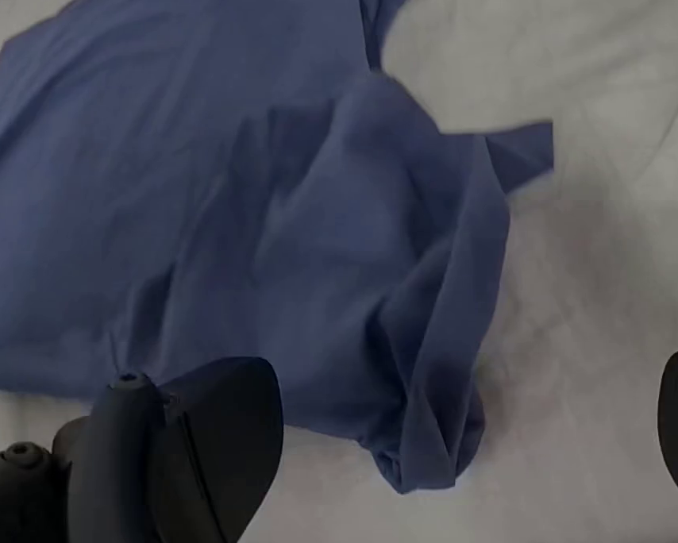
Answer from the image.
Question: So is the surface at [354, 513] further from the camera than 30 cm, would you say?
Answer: No.

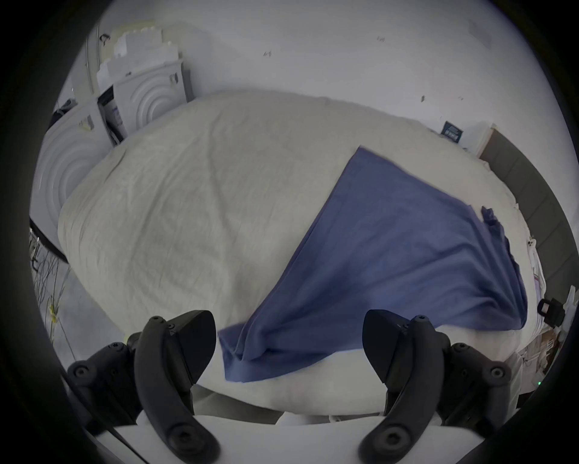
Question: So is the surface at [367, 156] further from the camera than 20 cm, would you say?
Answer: Yes.

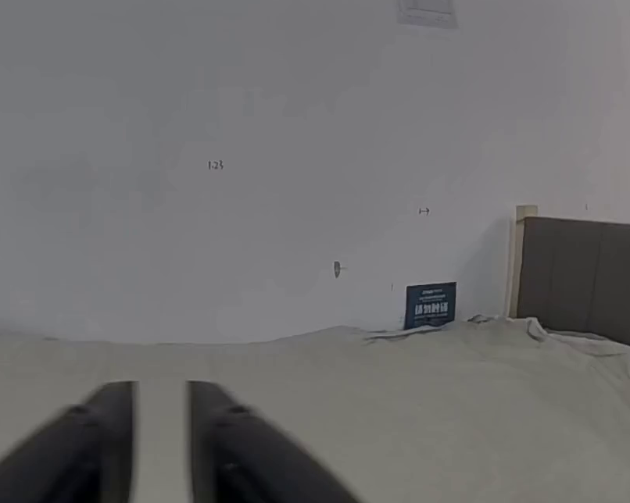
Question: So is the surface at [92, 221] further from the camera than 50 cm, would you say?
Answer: Yes.

